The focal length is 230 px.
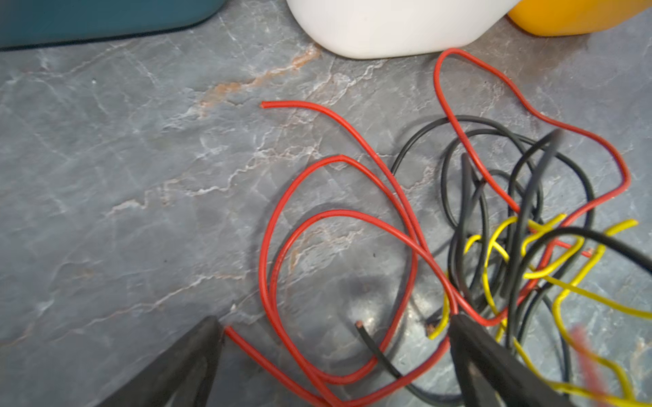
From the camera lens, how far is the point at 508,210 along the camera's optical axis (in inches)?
5.81

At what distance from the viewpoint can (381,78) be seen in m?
0.143

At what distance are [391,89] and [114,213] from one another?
0.156 m

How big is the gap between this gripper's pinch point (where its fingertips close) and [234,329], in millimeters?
42

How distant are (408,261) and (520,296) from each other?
6.5 centimetres

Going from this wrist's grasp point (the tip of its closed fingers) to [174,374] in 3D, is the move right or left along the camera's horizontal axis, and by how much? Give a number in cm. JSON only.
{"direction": "left", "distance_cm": 4.6}

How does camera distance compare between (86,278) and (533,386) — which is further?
(86,278)

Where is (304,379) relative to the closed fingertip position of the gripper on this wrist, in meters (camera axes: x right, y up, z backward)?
(-0.011, -0.025, -0.010)

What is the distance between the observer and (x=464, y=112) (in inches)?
6.09

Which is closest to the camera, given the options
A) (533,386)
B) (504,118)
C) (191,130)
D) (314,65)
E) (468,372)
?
(533,386)

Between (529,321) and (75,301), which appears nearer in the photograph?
(75,301)

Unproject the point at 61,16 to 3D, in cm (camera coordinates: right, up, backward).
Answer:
(-10.5, 6.7, -9.0)

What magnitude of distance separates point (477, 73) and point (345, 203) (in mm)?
136

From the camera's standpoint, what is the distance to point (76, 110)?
0.333 ft

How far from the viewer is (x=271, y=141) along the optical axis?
0.393 ft

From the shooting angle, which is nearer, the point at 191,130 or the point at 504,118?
the point at 191,130

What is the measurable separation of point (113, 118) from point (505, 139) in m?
0.227

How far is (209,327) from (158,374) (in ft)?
0.075

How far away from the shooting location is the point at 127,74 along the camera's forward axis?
0.109 metres

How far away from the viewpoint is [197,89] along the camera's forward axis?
0.379ft

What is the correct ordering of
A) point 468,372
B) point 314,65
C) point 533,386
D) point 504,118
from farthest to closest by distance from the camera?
point 504,118 → point 314,65 → point 468,372 → point 533,386

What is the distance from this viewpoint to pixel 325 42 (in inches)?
4.95

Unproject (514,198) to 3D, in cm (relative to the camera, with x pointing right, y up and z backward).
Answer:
(11.5, 0.1, -14.3)

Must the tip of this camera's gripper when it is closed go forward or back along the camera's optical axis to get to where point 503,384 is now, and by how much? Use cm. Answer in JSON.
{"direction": "back", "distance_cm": 2.8}

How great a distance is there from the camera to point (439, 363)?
12.0cm

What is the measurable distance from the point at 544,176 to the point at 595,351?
0.109 m

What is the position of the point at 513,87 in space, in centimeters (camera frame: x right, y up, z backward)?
(13.4, 7.7, -16.8)
